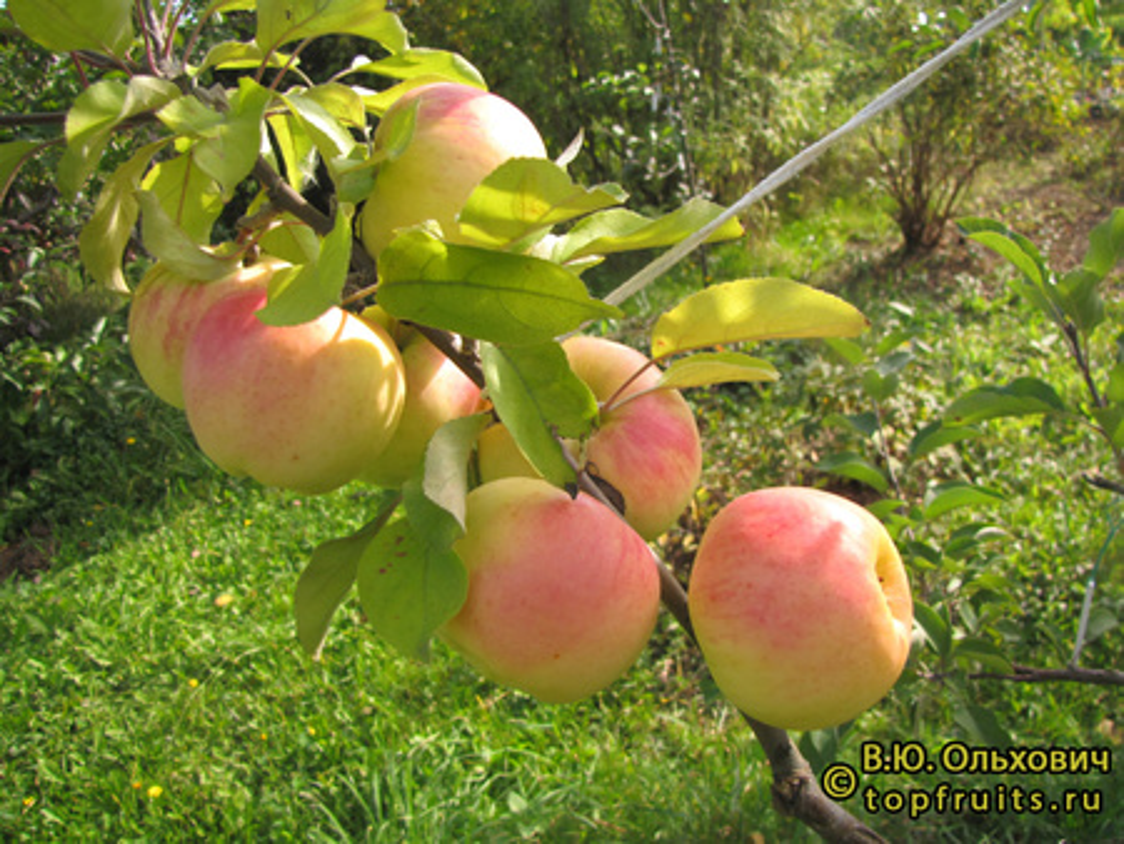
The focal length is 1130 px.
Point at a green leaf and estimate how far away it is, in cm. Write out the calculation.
Location: (483, 290)
Endpoints: (380, 270), (618, 315)
Span in pixels = sqrt((618 - 380)**2 + (315 - 270)**2) = 242 px
True span ~ 7.3 cm
Depth = focal length * true span / span in pixels = 1130 * 7.3 / 242 = 34.1 cm
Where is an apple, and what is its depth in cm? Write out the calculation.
Location: (800, 608)
Endpoints: (763, 490), (838, 722)
Span in pixels = sqrt((838 - 763)**2 + (722 - 490)**2) = 244 px
True span ~ 8.2 cm
Depth = focal length * true span / span in pixels = 1130 * 8.2 / 244 = 38.0 cm
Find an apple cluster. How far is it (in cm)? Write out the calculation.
Location: (520, 525)
Endpoints: (153, 270), (887, 690)
Span in pixels = sqrt((887 - 153)**2 + (690 - 270)**2) = 846 px
True span ~ 28.2 cm
Depth = focal length * true span / span in pixels = 1130 * 28.2 / 846 = 37.7 cm
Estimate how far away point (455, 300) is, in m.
0.342
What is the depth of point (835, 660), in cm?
37.1
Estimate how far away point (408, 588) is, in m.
0.362
